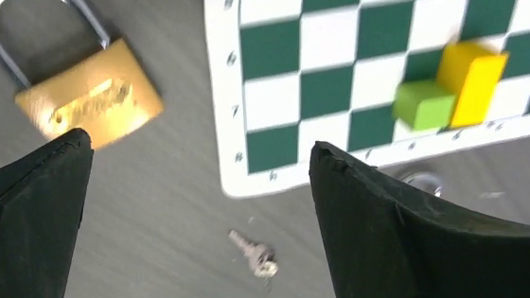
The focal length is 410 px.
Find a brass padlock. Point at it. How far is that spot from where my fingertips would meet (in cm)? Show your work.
Where the fingertips would meet: pixel (201, 146), depth ≈ 14.9 cm
Brass padlock: pixel (99, 98), depth ≈ 22.2 cm
Ahead = object depth - fingertip depth = 22.2 - 14.9 = 7.3 cm
Right of the fingertips ≈ -5.7 cm
Down from the fingertips ≈ -1.7 cm
Distance = √(ahead² + right² + down²) = √(7.3² + (-5.7)² + (-1.7)²) = 9.4 cm
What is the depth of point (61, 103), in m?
0.22
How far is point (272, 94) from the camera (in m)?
0.26
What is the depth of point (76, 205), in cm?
13.2
